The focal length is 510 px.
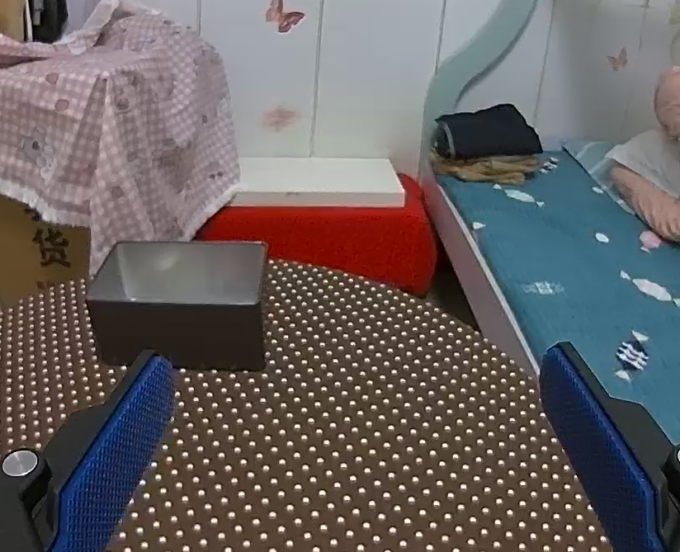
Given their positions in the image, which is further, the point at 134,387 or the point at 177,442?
the point at 177,442

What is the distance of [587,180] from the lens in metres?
1.60

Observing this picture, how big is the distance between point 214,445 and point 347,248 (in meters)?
1.23

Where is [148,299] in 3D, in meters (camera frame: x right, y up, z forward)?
(-0.147, -0.021, 0.375)

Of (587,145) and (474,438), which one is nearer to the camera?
(474,438)

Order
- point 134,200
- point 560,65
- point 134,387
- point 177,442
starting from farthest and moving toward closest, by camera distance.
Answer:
point 560,65
point 134,200
point 177,442
point 134,387

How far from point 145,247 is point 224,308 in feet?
0.39

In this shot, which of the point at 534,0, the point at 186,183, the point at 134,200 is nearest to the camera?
the point at 134,200

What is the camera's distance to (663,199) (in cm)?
126.8

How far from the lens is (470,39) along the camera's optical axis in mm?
1572

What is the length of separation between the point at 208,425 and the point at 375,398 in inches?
5.18

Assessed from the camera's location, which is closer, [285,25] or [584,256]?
[584,256]

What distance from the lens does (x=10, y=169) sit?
0.93m

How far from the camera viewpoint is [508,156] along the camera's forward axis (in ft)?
5.00

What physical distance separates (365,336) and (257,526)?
0.21m

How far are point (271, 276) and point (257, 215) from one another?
3.178ft

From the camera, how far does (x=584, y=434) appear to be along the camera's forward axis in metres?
0.09

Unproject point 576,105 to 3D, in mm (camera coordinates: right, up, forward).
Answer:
(897, 629, 1706)

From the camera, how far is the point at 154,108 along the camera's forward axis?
3.556 ft

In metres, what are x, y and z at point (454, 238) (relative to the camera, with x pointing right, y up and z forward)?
(0.323, 0.105, 1.421)

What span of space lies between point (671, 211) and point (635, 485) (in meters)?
1.47

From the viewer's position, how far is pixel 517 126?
150.8 cm

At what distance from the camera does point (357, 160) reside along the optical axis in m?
1.75
